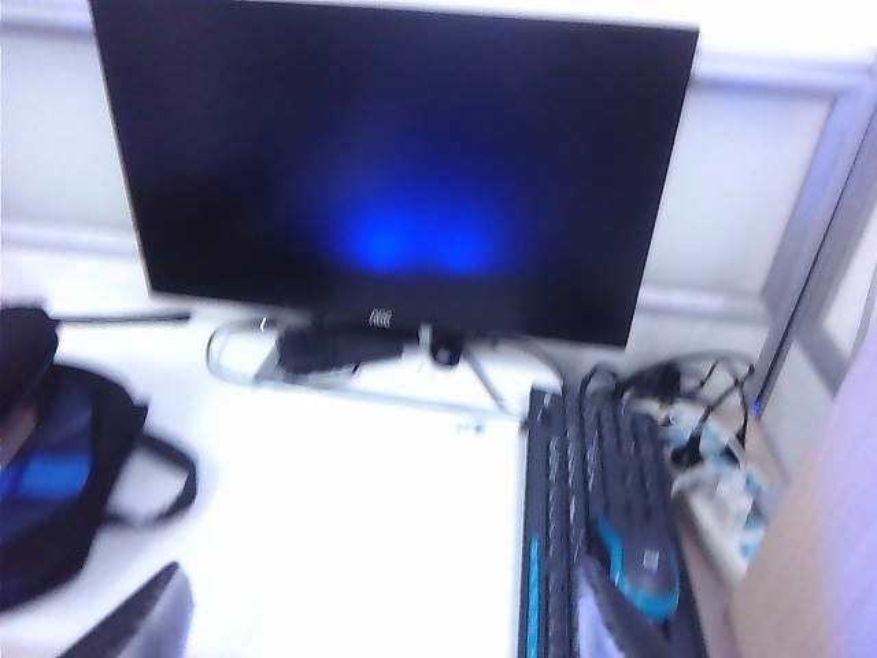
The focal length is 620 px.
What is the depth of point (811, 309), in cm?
70.9
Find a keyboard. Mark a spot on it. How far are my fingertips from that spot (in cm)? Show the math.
Where the fingertips would meet: pixel (388, 569), depth ~ 9.6 cm
Keyboard: pixel (610, 469), depth ~ 59.6 cm
Ahead = object depth - fingertip depth = 59.6 - 9.6 = 50.0 cm
Right of the fingertips ~ 16.6 cm
Down from the fingertips ~ 9.9 cm
Distance = sqrt(ahead**2 + right**2 + down**2) = sqrt(50.0**2 + 16.6**2 + 9.9**2) = 53.6 cm
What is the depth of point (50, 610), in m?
0.47
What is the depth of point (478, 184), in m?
0.61
